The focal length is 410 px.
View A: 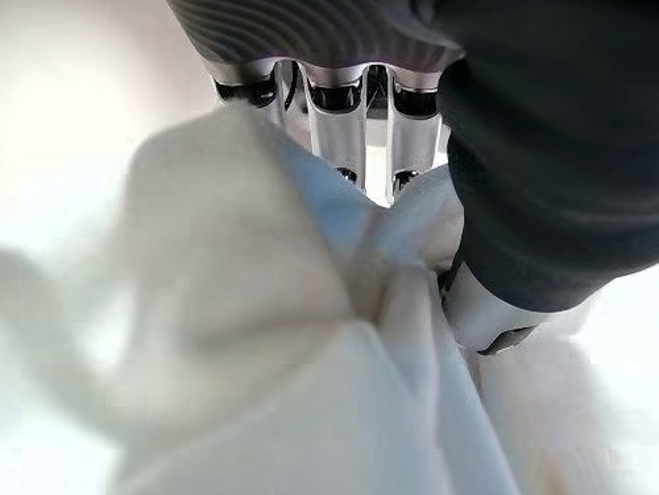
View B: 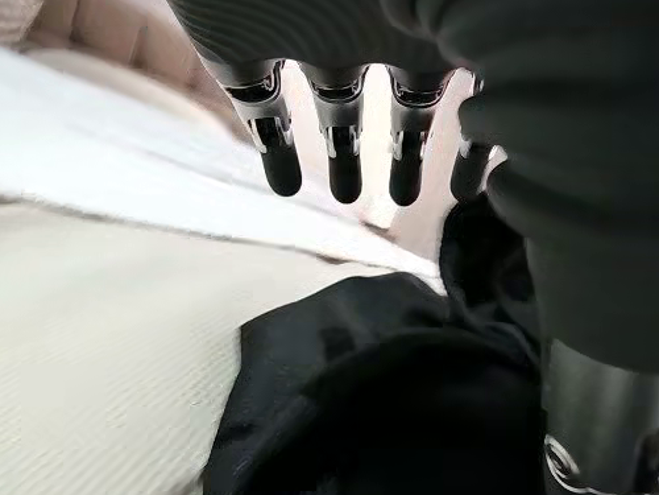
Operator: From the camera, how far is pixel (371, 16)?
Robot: Approximately 7.5 centimetres.
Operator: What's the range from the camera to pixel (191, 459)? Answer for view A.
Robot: Approximately 9.9 centimetres.
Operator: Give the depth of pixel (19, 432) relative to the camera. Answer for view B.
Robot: Approximately 10.8 centimetres.
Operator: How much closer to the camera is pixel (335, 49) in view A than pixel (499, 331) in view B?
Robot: 2.7 centimetres.
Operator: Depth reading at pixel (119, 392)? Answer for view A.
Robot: Approximately 11.9 centimetres.
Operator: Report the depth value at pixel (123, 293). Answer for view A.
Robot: Approximately 12.9 centimetres.
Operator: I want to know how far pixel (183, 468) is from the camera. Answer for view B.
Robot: Approximately 11.1 centimetres.
